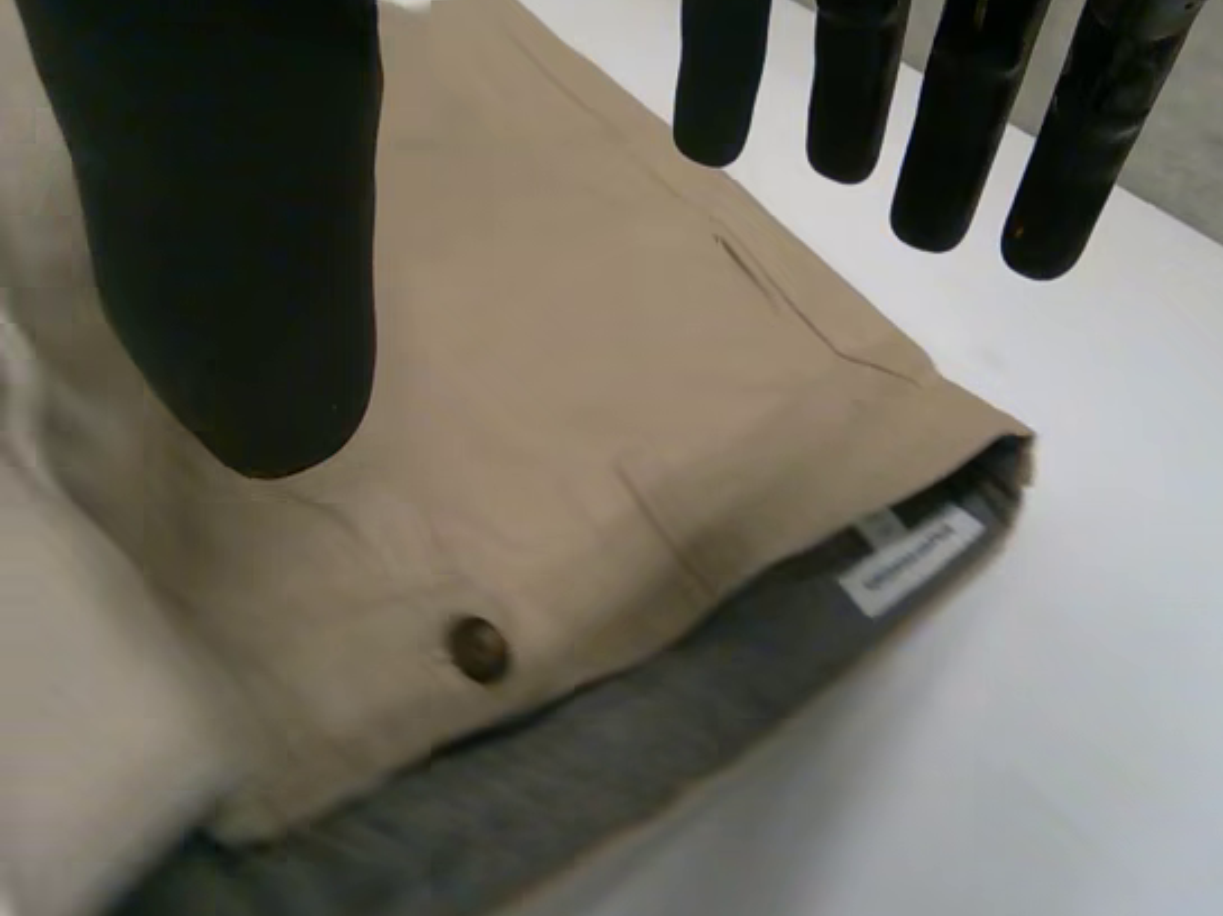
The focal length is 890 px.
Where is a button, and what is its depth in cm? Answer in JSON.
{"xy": [479, 649], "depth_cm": 24.7}
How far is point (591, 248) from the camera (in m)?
0.401
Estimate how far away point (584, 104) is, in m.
0.485
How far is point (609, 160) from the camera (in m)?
0.454
